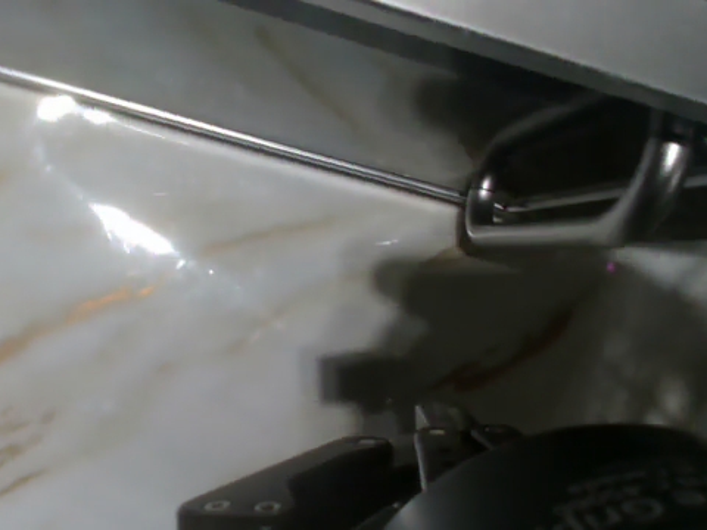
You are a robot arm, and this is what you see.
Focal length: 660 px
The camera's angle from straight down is 10°.
